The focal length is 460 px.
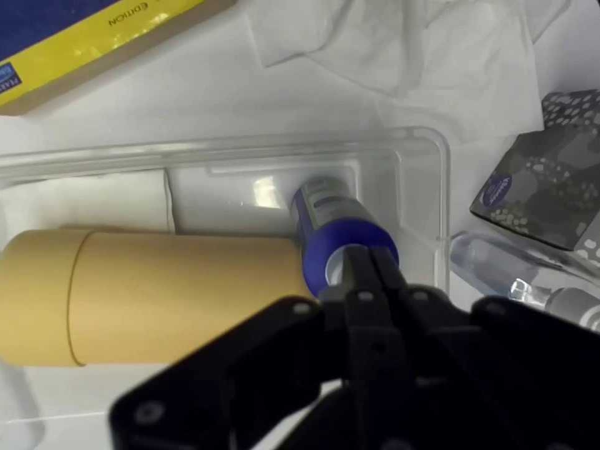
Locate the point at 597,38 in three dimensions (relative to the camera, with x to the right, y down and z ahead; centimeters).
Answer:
(23.7, -14.9, 37.7)

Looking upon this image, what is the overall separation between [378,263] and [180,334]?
7.11 inches

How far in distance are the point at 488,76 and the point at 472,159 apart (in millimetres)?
66

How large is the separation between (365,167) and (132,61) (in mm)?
196

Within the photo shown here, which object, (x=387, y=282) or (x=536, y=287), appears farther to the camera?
(x=536, y=287)

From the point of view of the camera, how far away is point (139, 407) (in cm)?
8.5

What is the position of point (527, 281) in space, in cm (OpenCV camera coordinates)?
(14.9, 3.7, 30.7)

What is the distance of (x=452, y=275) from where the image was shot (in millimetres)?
406

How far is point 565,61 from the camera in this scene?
378 millimetres

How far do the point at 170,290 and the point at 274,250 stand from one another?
77 mm

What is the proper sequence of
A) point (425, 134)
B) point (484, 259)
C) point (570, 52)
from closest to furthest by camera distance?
point (425, 134) < point (484, 259) < point (570, 52)

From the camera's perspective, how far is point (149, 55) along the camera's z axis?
339 mm

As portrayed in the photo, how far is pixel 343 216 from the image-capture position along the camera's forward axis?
247mm

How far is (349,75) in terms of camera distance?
356 millimetres

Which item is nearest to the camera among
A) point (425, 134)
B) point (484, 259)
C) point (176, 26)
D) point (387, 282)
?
point (387, 282)

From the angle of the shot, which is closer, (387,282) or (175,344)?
(387,282)

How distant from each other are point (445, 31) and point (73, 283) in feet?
1.036

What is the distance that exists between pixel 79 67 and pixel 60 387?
0.877ft

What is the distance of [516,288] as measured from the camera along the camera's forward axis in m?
0.308

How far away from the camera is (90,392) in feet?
1.285

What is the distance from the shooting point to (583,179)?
290 mm

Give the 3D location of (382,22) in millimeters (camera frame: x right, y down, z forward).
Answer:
(60, -148, 339)
